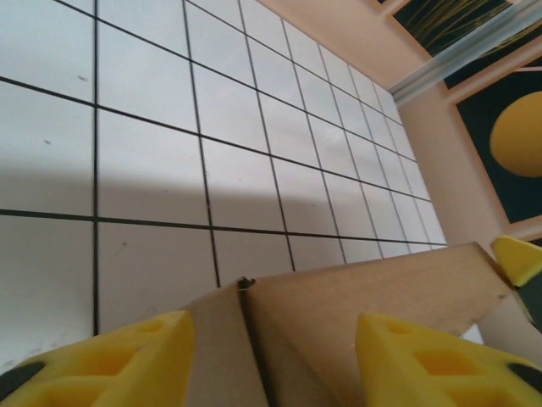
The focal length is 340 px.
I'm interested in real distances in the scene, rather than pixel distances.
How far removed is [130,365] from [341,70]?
0.70m

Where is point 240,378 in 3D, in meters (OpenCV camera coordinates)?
(-0.009, 0.056, 0.108)

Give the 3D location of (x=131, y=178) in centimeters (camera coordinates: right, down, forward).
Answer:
(-11.3, -2.2, 27.4)

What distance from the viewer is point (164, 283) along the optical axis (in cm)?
25.9

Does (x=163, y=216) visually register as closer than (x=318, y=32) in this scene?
Yes

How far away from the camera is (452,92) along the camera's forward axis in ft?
2.65

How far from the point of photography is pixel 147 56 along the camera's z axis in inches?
13.22

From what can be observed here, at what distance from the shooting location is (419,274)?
0.593 feet

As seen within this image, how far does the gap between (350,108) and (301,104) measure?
0.533 ft

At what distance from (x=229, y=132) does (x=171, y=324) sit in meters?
0.32

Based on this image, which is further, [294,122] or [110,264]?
[294,122]

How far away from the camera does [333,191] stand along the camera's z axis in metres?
0.48

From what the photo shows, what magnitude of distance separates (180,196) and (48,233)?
0.11 meters

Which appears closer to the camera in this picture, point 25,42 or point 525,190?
point 25,42

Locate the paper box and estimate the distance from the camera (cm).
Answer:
(339, 305), 12.6 cm

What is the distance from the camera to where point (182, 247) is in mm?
281

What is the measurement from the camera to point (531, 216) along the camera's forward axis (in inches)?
26.38

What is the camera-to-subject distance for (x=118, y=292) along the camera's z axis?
0.23 metres
